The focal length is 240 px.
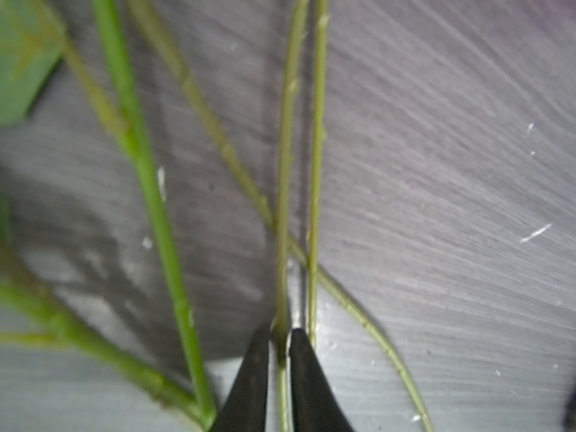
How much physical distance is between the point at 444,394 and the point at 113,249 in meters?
0.18

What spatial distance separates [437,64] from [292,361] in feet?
0.37

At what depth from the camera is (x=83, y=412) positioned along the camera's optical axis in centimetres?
7.9

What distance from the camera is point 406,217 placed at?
0.346 ft

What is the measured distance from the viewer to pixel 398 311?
117 mm

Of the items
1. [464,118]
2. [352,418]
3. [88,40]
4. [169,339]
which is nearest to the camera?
[88,40]

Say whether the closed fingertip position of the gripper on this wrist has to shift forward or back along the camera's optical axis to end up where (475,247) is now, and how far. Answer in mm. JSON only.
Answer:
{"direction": "forward", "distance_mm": 28}

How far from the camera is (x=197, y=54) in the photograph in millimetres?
66

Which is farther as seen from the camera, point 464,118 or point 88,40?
point 464,118

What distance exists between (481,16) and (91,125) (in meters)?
0.14

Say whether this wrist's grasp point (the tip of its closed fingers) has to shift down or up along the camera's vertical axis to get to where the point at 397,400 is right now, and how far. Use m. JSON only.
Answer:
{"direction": "down", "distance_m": 0.044}

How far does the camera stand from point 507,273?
0.14 m

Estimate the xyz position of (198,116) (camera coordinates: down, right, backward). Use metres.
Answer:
(-0.028, -0.026, -0.069)

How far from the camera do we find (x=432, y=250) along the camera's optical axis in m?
0.12

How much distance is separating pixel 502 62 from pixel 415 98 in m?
0.04

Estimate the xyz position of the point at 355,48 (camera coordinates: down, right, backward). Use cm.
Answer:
(-5.3, 2.2, -8.1)

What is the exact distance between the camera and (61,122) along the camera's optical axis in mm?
59

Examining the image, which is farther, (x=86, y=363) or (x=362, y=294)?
(x=362, y=294)

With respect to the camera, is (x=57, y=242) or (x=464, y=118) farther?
(x=464, y=118)

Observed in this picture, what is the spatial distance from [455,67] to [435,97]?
0.01 m

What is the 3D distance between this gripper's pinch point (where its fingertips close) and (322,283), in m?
0.03

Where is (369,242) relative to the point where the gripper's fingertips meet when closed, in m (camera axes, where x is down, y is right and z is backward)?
(-0.037, 0.038, -0.006)

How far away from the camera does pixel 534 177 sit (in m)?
0.13

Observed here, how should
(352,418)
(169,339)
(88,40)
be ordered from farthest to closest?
(352,418), (169,339), (88,40)

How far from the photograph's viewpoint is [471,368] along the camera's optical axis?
148 millimetres

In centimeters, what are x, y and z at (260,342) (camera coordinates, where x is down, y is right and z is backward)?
(4.1, -1.0, -8.4)

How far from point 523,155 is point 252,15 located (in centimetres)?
13.6
